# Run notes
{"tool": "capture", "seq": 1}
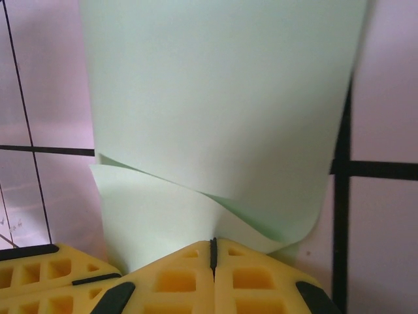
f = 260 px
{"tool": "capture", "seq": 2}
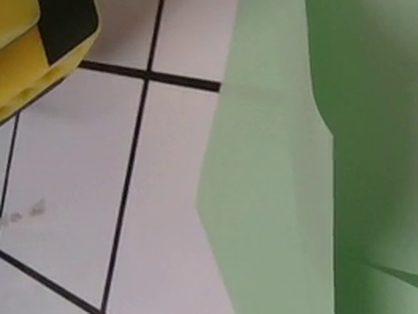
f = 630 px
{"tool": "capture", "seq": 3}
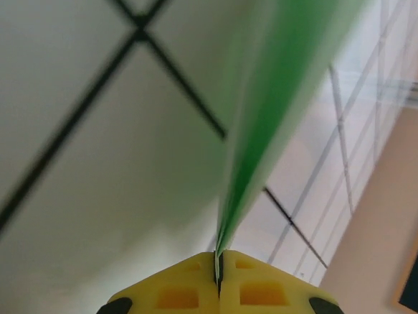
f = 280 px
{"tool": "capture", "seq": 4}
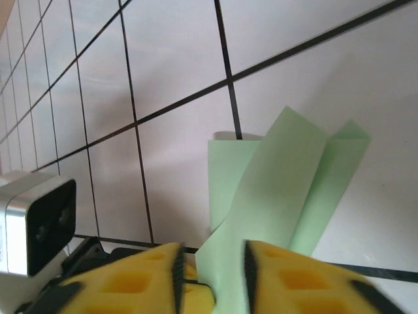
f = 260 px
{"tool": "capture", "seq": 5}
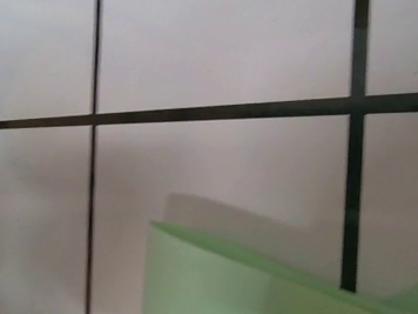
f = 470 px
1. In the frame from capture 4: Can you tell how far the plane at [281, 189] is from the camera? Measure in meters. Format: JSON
{"answer_m": 0.125}
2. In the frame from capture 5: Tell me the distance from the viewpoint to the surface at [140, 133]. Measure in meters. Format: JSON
{"answer_m": 0.152}
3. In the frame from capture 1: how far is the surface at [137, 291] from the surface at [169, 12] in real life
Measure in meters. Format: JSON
{"answer_m": 0.087}
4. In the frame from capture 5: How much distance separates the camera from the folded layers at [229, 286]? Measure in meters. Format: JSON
{"answer_m": 0.125}
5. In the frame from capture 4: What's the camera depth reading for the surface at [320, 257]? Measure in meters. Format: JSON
{"answer_m": 0.118}
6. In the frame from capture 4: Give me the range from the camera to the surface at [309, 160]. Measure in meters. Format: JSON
{"answer_m": 0.115}
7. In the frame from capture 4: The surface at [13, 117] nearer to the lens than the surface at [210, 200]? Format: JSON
{"answer": false}
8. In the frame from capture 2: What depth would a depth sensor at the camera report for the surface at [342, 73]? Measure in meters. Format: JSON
{"answer_m": 0.187}
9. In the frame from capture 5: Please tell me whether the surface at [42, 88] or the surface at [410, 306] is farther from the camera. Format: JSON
{"answer": "surface at [42, 88]"}
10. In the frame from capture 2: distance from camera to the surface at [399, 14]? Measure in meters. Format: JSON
{"answer_m": 0.175}
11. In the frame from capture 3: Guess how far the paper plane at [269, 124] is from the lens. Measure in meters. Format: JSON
{"answer_m": 0.124}
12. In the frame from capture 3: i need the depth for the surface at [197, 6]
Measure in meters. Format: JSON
{"answer_m": 0.092}
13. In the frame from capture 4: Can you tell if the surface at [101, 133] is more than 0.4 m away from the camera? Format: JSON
{"answer": false}
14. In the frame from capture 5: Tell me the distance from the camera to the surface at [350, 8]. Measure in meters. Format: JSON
{"answer_m": 0.105}
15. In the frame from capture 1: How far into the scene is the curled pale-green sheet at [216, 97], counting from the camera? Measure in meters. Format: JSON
{"answer_m": 0.083}
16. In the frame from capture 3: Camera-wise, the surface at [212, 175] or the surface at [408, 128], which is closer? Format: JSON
{"answer": "surface at [212, 175]"}
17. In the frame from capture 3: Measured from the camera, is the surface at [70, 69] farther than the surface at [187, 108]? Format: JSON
{"answer": false}
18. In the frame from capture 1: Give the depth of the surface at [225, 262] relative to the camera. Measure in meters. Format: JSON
{"answer_m": 0.073}
